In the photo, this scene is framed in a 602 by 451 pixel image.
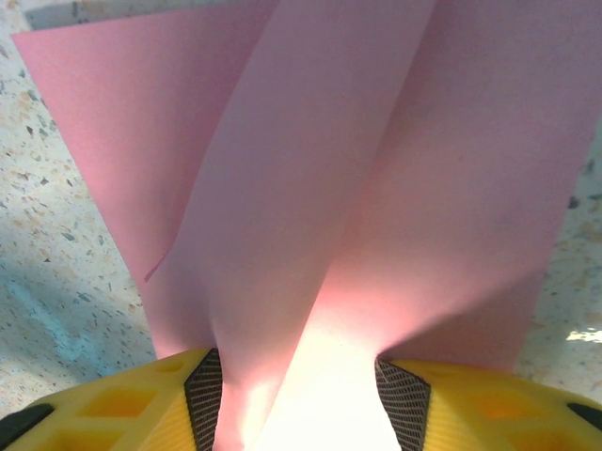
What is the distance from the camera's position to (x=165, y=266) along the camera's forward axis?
96 mm

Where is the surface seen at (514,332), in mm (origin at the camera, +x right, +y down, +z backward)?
(41, 20, -70)

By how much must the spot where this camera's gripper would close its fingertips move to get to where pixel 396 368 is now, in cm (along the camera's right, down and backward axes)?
(2.0, -0.3, 1.1)

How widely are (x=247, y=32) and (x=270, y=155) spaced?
2.0cm

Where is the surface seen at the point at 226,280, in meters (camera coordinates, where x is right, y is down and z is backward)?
(-0.018, 0.012, -0.088)

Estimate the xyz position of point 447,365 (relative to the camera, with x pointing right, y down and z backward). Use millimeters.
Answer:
(31, 29, -78)

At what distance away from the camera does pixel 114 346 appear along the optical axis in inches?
5.24

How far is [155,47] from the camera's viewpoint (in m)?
0.063

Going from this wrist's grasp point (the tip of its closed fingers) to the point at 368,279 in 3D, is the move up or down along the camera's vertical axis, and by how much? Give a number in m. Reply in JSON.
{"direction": "up", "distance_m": 0.024}

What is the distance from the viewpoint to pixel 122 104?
0.072 meters

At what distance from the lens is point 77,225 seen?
0.328ft

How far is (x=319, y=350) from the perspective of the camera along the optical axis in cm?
9.3

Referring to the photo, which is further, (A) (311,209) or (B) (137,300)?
(B) (137,300)

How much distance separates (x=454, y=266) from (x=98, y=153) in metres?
0.079

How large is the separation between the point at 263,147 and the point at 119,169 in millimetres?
38

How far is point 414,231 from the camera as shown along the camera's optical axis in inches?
2.59

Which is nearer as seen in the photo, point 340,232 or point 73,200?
point 340,232

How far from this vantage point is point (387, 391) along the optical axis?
0.297 ft

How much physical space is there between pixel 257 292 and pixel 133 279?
0.138 feet

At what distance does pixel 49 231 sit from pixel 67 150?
34 mm

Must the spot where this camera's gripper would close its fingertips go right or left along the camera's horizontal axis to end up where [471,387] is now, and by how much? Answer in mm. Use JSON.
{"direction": "right", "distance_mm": 31}

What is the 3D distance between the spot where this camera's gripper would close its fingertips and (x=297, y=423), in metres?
0.038

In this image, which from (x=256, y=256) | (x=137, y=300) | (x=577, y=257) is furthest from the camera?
(x=137, y=300)

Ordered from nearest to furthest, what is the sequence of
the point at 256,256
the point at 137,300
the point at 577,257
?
the point at 577,257 < the point at 256,256 < the point at 137,300

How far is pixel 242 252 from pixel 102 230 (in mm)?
43

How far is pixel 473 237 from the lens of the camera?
0.063 meters

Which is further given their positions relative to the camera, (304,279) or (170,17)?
(304,279)
